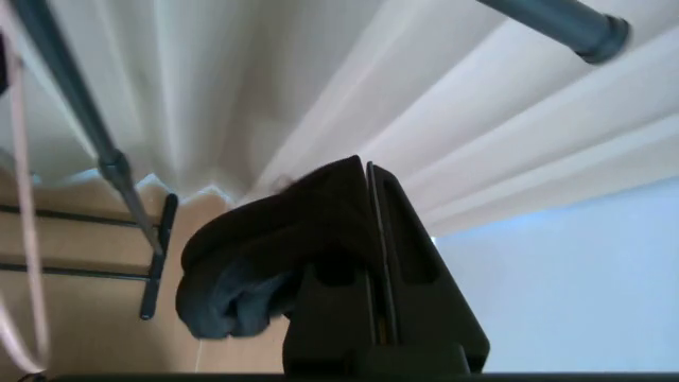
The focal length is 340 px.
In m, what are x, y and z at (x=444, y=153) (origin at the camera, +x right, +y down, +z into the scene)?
(0.231, -0.078, 0.763)

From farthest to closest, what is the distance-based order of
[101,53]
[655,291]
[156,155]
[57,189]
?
[57,189]
[156,155]
[655,291]
[101,53]

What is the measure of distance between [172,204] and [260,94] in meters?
0.71

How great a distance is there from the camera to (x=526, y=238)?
40.04 inches

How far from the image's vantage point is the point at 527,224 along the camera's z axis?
1026mm

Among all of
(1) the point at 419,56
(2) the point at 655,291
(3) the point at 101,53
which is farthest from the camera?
(2) the point at 655,291

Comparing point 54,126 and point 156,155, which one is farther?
point 156,155

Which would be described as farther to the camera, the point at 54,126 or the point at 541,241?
the point at 541,241

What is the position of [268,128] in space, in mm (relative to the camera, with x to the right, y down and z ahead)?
(-142, -123, 709)

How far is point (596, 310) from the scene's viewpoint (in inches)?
31.81

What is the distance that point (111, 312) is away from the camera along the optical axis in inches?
40.37

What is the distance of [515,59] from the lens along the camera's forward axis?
466mm

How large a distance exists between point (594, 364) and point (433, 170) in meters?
0.58

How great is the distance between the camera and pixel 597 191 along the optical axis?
834mm

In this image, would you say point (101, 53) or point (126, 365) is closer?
point (101, 53)

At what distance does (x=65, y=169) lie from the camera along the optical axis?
1.03 meters

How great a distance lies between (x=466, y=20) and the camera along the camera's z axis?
0.41 metres

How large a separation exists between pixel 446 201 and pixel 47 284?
3.895ft

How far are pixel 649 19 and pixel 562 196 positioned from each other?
59.5 cm

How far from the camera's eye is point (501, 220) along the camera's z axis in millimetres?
1101

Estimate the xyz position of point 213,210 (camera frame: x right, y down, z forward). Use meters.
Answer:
(-0.449, 0.078, 1.246)

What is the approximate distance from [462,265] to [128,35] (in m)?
1.16

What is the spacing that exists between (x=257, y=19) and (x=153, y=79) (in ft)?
0.65
